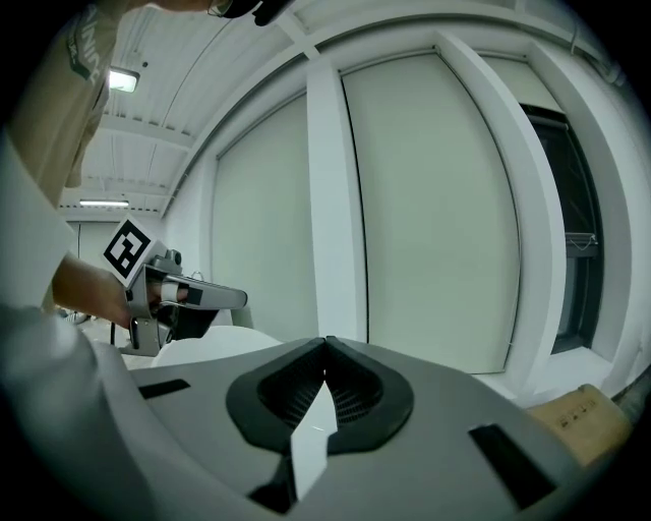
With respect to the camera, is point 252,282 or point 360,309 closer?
point 360,309

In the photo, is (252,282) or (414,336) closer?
(414,336)

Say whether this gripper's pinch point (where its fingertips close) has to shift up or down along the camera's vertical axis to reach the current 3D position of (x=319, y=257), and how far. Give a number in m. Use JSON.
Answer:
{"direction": "up", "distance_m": 0.066}

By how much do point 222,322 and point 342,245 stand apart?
1.101 metres

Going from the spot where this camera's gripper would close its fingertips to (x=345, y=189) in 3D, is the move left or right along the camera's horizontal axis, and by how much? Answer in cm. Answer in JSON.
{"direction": "right", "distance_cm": 9.2}

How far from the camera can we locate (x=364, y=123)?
2.401 feet

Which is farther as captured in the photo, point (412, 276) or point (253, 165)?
point (253, 165)

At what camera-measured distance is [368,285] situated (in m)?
0.770

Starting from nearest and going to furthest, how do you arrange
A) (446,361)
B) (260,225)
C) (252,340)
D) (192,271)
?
(446,361), (252,340), (260,225), (192,271)

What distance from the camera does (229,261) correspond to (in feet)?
4.446

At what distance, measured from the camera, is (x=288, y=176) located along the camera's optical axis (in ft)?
3.302

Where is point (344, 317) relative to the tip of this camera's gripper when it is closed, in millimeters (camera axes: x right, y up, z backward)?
(89, -209, -568)

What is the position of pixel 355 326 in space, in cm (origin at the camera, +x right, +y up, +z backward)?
(13.0, -29.2, -64.7)

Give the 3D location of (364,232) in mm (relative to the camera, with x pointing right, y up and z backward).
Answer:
(197, 145, -769)

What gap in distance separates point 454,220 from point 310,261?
78.8cm

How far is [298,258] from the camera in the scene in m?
0.975

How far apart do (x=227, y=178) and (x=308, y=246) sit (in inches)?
53.82

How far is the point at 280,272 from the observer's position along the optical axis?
105.0 cm

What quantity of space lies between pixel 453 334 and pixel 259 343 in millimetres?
1071

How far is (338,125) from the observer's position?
2.131 ft

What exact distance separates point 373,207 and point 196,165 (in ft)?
8.230

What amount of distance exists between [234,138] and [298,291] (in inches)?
74.71

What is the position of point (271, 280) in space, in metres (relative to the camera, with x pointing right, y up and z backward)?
(-0.408, -0.146, -1.093)

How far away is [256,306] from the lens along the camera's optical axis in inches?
46.52

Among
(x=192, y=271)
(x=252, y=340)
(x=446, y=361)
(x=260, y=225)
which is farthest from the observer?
(x=192, y=271)

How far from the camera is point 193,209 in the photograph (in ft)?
5.019

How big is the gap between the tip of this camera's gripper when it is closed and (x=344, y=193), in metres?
0.659
